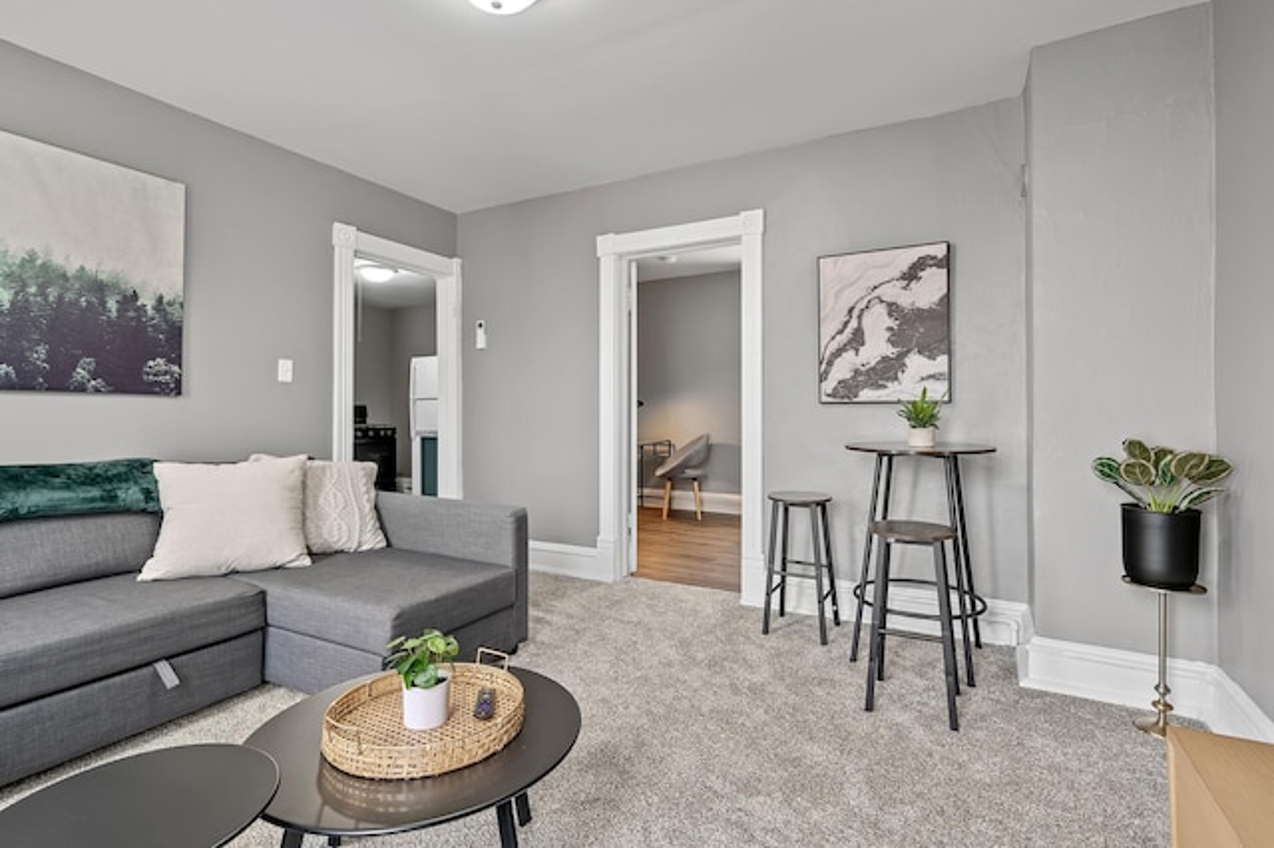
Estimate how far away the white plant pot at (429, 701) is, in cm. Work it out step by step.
Edge pixels: (448, 678), (405, 728)
True size: about 13.3 cm
Apparent size = sqrt((448 - 405)^2 + (728 - 678)^2) = 66 px
Focal length: about 640 px
Distance = focal length * true size / apparent size = 640 * 13.3 / 66 = 129.0 cm
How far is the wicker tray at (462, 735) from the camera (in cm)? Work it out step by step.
Edge pixels: (320, 734), (525, 709)
True size: about 40.6 cm
Apparent size = sqrt((525 - 320)^2 + (734 - 709)^2) = 207 px
Distance = focal length * true size / apparent size = 640 * 40.6 / 207 = 125.5 cm
